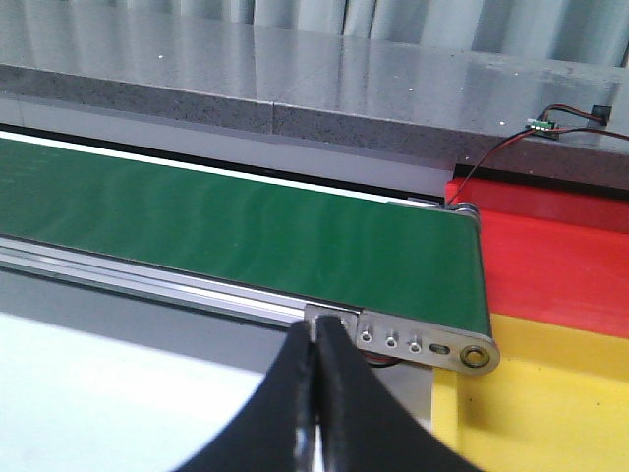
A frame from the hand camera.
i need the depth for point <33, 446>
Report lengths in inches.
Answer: 10.9 inches
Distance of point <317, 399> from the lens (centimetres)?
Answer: 9.1 centimetres
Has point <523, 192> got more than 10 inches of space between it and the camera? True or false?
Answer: true
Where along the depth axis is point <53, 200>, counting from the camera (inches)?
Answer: 15.0 inches
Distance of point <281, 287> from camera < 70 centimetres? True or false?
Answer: true
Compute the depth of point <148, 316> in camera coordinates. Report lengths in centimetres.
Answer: 37.7 centimetres
